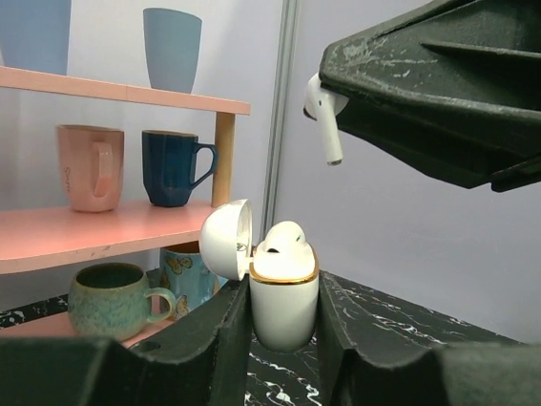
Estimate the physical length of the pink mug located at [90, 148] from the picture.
Roughly 11.3 centimeters.
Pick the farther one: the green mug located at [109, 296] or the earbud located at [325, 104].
The green mug.
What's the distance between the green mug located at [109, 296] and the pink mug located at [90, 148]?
Roughly 18.8 centimeters.
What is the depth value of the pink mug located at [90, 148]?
Roughly 46.2 centimeters.
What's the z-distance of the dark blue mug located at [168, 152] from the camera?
Roughly 54.3 centimeters.
